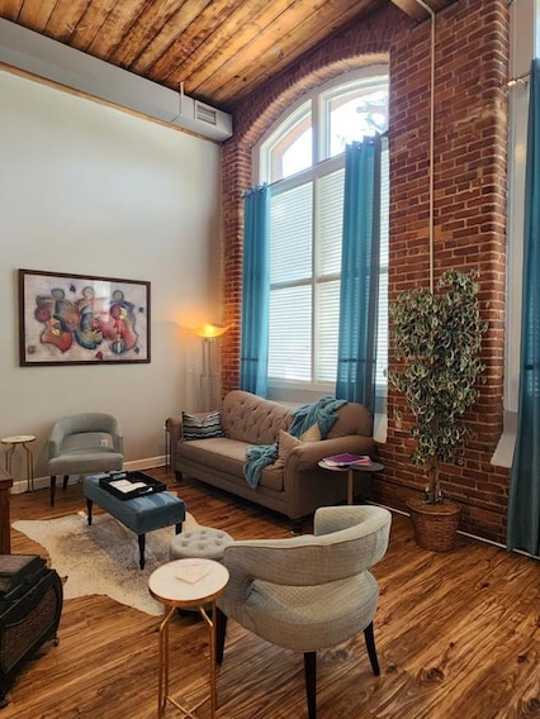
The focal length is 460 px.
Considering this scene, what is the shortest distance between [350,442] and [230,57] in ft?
13.5

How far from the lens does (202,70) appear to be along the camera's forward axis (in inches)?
198

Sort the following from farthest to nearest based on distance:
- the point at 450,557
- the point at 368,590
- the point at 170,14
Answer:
the point at 170,14 → the point at 450,557 → the point at 368,590

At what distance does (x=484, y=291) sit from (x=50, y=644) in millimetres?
3538

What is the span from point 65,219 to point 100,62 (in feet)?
5.48

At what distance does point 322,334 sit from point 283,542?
347 cm

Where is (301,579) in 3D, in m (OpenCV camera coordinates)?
(0.11, 0.82, 1.73)

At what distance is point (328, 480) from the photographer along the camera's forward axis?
12.6 feet

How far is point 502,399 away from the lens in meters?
3.55

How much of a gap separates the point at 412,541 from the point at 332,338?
2.19 m

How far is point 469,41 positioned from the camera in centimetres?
355

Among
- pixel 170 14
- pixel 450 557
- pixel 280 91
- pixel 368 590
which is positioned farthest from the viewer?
pixel 280 91

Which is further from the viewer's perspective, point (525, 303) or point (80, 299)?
point (80, 299)

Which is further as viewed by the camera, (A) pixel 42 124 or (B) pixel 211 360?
(B) pixel 211 360

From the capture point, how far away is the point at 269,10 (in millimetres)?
4137

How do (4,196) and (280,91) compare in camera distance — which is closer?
(4,196)

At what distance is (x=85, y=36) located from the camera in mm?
4408

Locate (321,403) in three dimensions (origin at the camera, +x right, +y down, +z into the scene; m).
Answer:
(0.47, 0.41, 4.33)

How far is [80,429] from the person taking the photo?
184 inches

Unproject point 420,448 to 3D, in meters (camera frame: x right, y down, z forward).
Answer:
(1.12, 0.67, 3.49)

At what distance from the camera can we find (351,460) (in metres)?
3.60

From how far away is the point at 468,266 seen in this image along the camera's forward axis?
359 centimetres

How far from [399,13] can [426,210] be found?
176 cm
